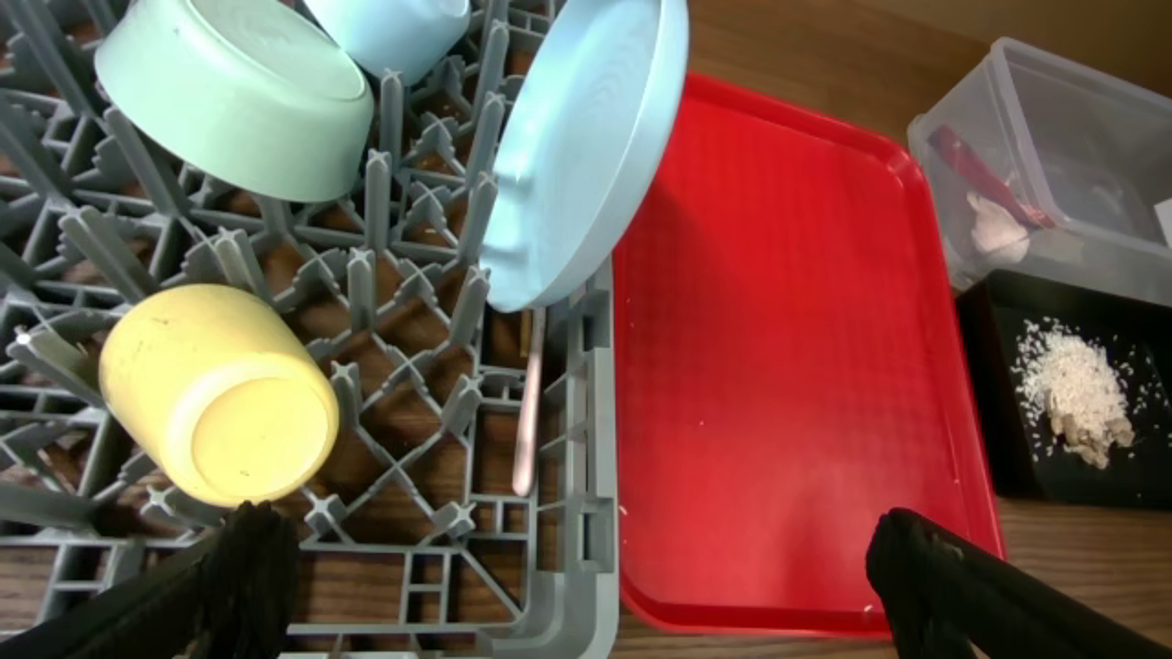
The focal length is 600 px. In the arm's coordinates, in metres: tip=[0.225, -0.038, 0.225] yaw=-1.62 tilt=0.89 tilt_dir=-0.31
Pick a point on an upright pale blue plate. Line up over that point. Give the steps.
Upright pale blue plate: pixel (586, 149)
Spot straight below the gripper: (446, 564)
Gap right in the picture ~ 0.048 m
Gap up in the picture ~ 0.211 m
Picture right, in the arm's axes = (cos(yaw), sin(yaw)) = (cos(-1.62), sin(-1.62)) = (-0.049, -0.999)
Picture up, in the arm's axes = (-sin(yaw), cos(yaw)) = (0.999, -0.049)
Move = gap right * picture right + gap up * picture up = 0.048 * (-0.049, -0.999) + 0.211 * (0.999, -0.049) = (0.208, -0.058) m
New position = tip + move = (0.225, -0.038) + (0.208, -0.058) = (0.433, -0.096) m
Distance to move = sqrt(0.208**2 + (-0.058)**2) = 0.216 m
Already lined up (within 0.02 m)? 0.216 >= 0.02, so no
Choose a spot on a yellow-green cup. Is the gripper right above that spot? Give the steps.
Yellow-green cup: pixel (218, 396)
Spot straight below the gripper: (446, 564)
Gap right in the picture ~ -0.090 m
Gap up in the picture ~ 0.049 m
Picture right, in the arm's axes = (cos(yaw), sin(yaw)) = (cos(-1.62), sin(-1.62)) = (-0.049, -0.999)
Picture up, in the arm's axes = (-sin(yaw), cos(yaw)) = (0.999, -0.049)
Move = gap right * picture right + gap up * picture up = -0.090 * (-0.049, -0.999) + 0.049 * (0.999, -0.049) = (0.053, 0.088) m
New position = tip + move = (0.225, -0.038) + (0.053, 0.088) = (0.278, 0.050) m
Distance to move = sqrt(0.053**2 + 0.088**2) = 0.103 m
Lined up (within 0.02 m)? 0.103 >= 0.02, so no
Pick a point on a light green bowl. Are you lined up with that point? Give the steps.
Light green bowl: pixel (231, 92)
Spot straight below the gripper: (446, 564)
Gap right in the picture ~ -0.115 m
Gap up in the picture ~ 0.178 m
Picture right, in the arm's axes = (cos(yaw), sin(yaw)) = (cos(-1.62), sin(-1.62)) = (-0.049, -0.999)
Picture up, in the arm's axes = (-sin(yaw), cos(yaw)) = (0.999, -0.049)
Move = gap right * picture right + gap up * picture up = -0.115 * (-0.049, -0.999) + 0.178 * (0.999, -0.049) = (0.183, 0.106) m
New position = tip + move = (0.225, -0.038) + (0.183, 0.106) = (0.408, 0.068) m
Distance to move = sqrt(0.183**2 + 0.106**2) = 0.211 m
Lined up (within 0.02 m)? 0.211 >= 0.02, so no
